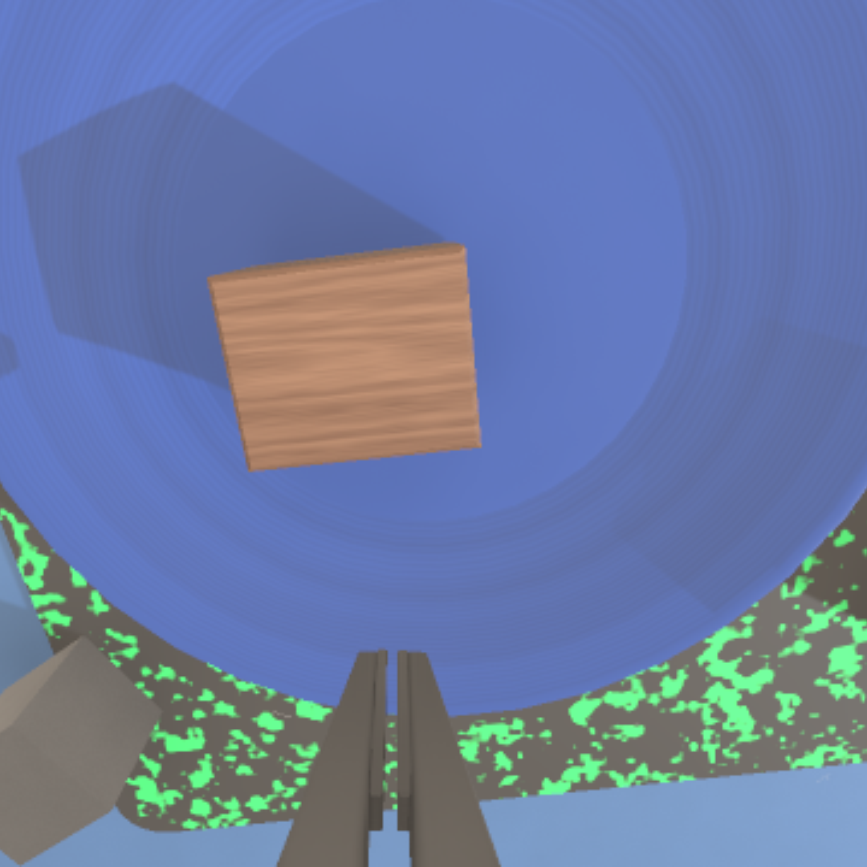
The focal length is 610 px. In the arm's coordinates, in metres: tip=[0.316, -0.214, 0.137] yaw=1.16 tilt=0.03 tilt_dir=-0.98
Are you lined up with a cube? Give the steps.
Cube: at (46, 752)
Going straight down, the gripper lands at: (399, 502)
Gap right in the image ≈ -0.082 m
Gap up in the image ≈ -0.054 m
Image right, in the arm's axes = (cos(yaw), sin(yaw)) = (cos(1.16), sin(1.16)) = (0.399, 0.917)
Image up, in the arm's axes = (-sin(yaw), cos(yaw)) = (-0.917, 0.399)
Move = gap right × image right + gap up × image up = -0.082 × (0.399, 0.917) + (-0.054) × (-0.917, 0.399) = (0.017, -0.097) m
New position = tip + move = (0.316, -0.214) + (0.017, -0.097) = (0.333, -0.311) m
Distance to move = √(0.017² + (-0.097)²) = 0.098 m
Lined up (within 0.02 m)? 0.098 ≥ 0.02, so no
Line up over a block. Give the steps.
Block: at (350, 355)
Going straight down, the gripper lands at: (399, 502)
Gap right in the image ≈ -0.009 m
Gap up in the image ≈ 0.044 m
Image right, in the arm's axes = (cos(yaw), sin(yaw)) = (cos(1.16), sin(1.16)) = (0.399, 0.917)
Image up, in the arm's axes = (-sin(yaw), cos(yaw)) = (-0.917, 0.399)
Move = gap right × image right + gap up × image up = -0.009 × (0.399, 0.917) + 0.044 × (-0.917, 0.399) = (-0.044, 0.009) m
New position = tip + move = (0.316, -0.214) + (-0.044, 0.009) = (0.272, -0.205) m
Distance to move = √((-0.044)² + 0.009²) = 0.045 m
Already lined up (within 0.02 m)? 0.045 ≥ 0.02, so no
